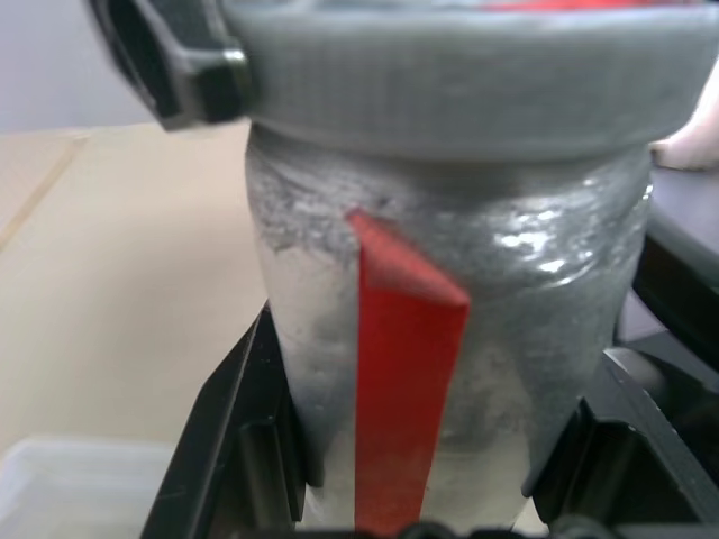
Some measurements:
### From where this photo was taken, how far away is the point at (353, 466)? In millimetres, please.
63

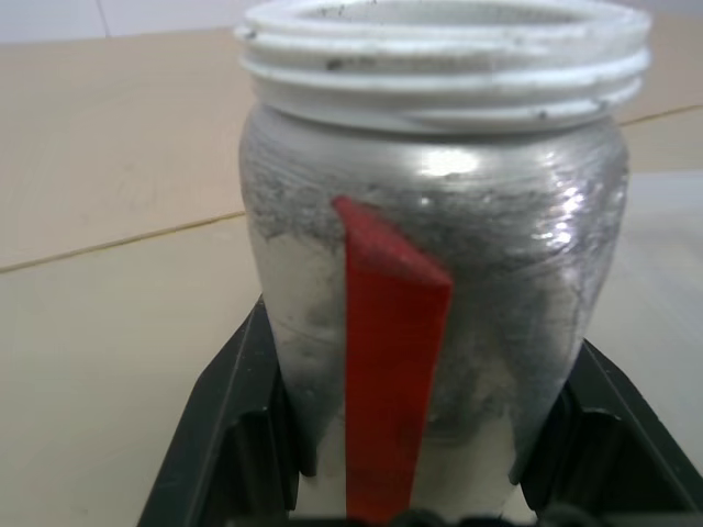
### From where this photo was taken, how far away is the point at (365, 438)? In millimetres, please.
59

